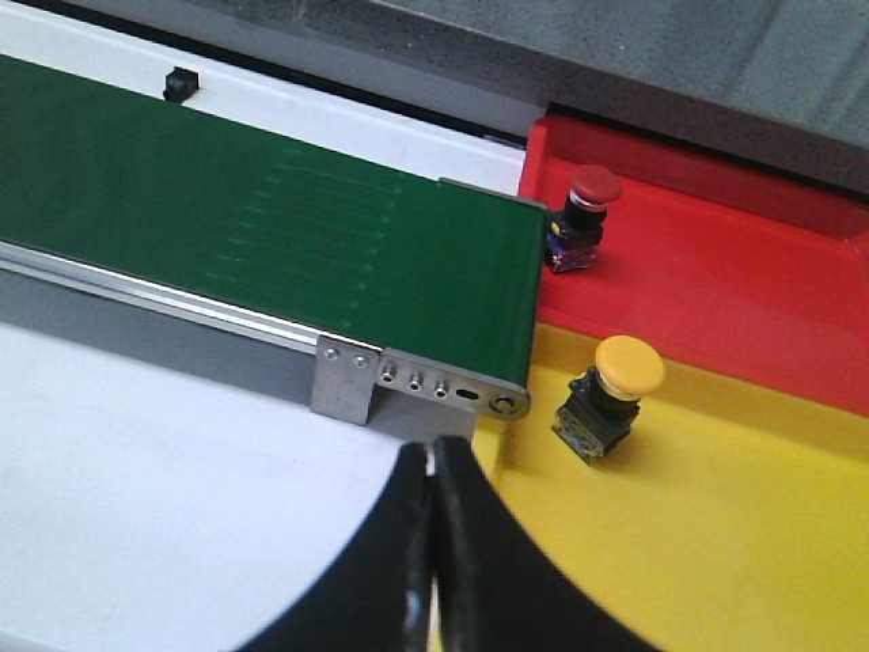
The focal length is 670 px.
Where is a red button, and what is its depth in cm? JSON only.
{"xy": [595, 184], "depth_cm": 46.1}
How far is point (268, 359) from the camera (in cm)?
41.0
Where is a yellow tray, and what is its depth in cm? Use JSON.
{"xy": [716, 533], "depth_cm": 38.3}
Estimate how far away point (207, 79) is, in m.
0.594
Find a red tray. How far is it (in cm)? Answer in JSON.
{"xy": [731, 265], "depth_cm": 54.9}
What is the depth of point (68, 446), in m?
0.350
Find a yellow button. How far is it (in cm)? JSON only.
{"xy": [629, 366], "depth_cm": 35.4}
